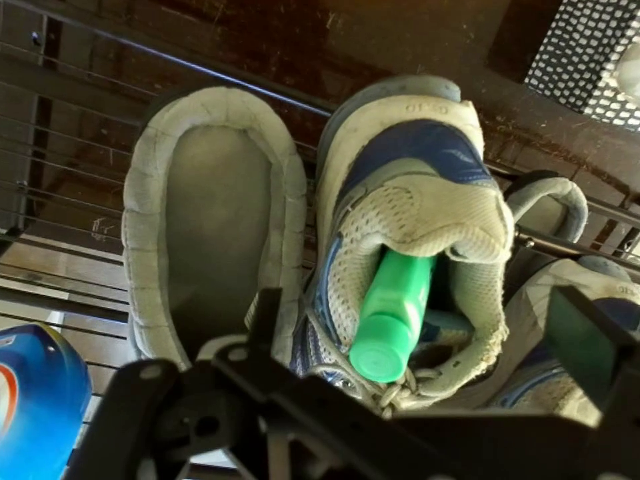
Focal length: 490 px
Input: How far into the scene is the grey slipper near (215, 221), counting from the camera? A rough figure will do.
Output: Approximately 26 centimetres.
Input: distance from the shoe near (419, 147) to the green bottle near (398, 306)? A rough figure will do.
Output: roughly 7 centimetres
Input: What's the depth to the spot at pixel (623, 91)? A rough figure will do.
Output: About 48 centimetres from the camera.
